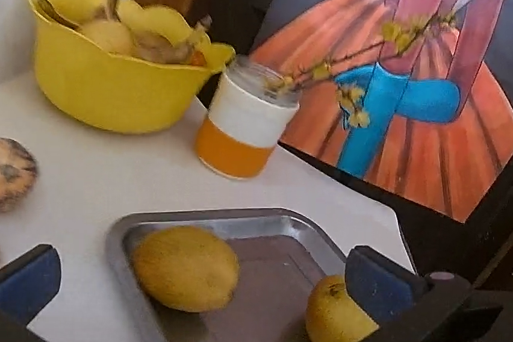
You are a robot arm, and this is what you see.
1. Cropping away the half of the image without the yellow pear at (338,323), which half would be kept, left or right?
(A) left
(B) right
(B)
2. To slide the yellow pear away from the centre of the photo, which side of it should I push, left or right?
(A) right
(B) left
(B)
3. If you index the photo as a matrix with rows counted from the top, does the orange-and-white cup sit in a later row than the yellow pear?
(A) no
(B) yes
(A)
